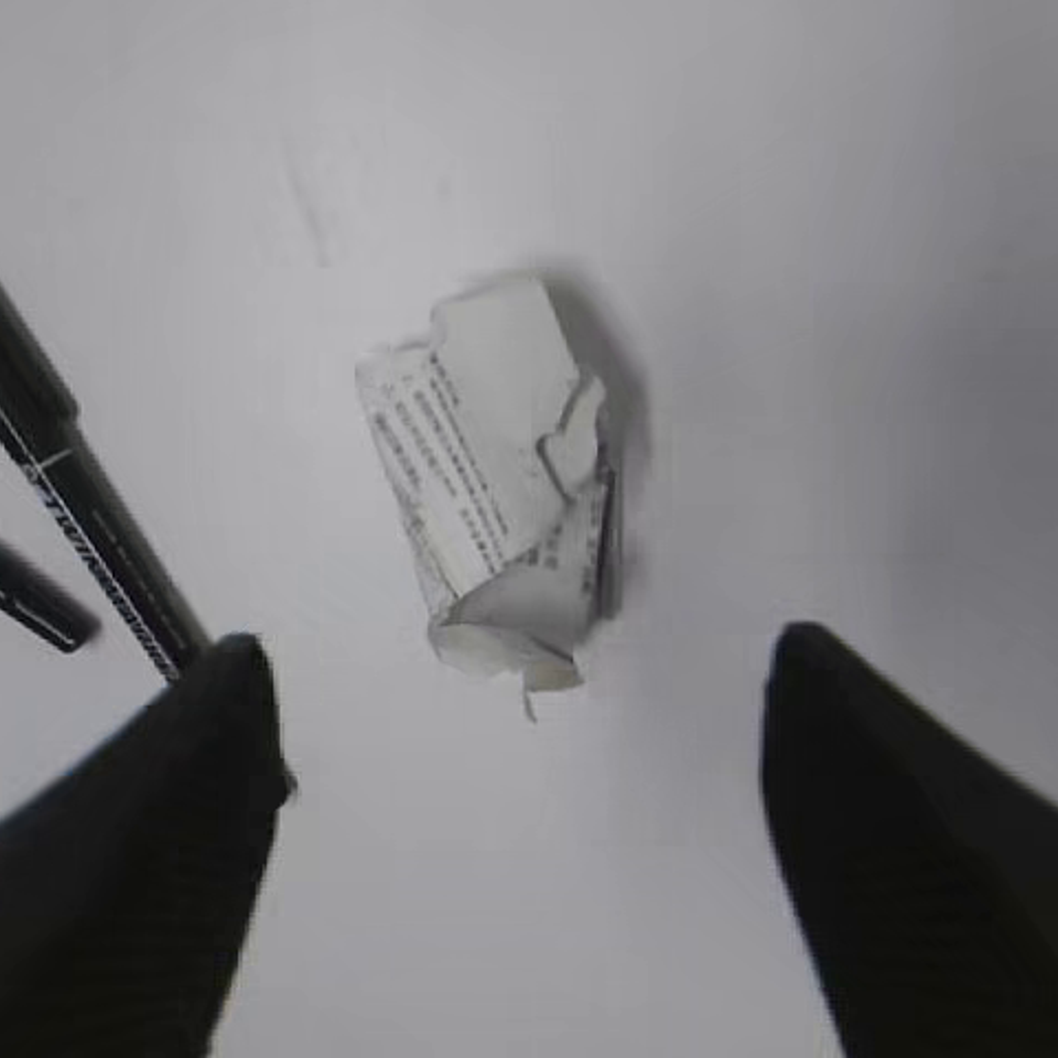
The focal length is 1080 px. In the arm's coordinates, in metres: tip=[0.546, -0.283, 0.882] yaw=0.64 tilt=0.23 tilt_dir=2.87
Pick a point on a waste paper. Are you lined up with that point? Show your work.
Waste paper: pixel (501, 488)
Where the gripper would land: (588, 493)
Error right in the picture ≈ -0.017 m
Error up in the picture ≈ 0.000 m
Picture right, in the arm's axes = (cos(yaw), sin(yaw)) = (cos(0.64), sin(0.64)) = (0.802, 0.597)
Picture up, in the arm's axes = (-sin(yaw), cos(yaw)) = (-0.597, 0.802)
Move = error right × picture right + error up × picture up = -0.017 × (0.802, 0.597) + 0.000 × (-0.597, 0.802) = (-0.014, -0.010) m
Target = tip + move = (0.546, -0.283) + (-0.014, -0.010) = (0.532, -0.293) m
Distance to move = √((-0.014)² + (-0.010)²) = 0.017 m
Lined up (within 0.02 m)? 0.017 < 0.02, so yes
